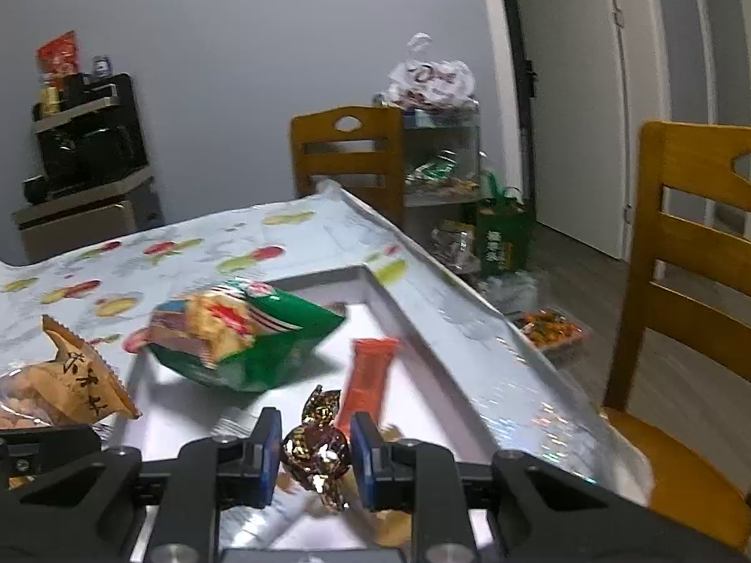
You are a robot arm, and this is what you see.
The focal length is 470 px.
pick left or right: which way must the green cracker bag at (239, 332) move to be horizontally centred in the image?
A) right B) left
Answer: A
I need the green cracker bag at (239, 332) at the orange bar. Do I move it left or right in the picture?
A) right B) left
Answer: A
